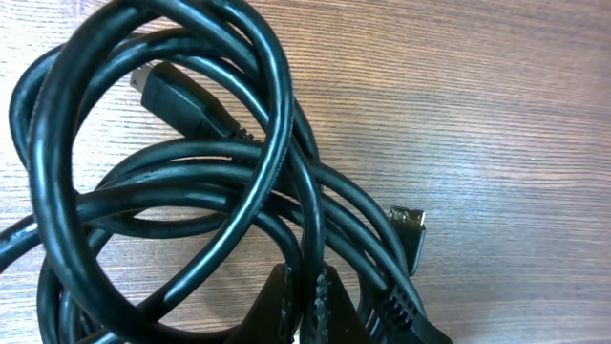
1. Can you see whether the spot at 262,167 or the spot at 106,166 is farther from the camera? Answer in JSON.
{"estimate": "spot at 106,166"}
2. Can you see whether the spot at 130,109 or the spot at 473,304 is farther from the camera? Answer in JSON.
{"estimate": "spot at 473,304"}
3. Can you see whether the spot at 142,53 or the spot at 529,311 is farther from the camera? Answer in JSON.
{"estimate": "spot at 529,311"}
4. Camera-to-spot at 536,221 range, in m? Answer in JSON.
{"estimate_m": 0.219}
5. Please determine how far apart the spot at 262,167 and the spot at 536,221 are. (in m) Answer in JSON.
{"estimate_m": 0.228}
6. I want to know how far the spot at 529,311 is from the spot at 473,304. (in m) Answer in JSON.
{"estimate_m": 0.049}
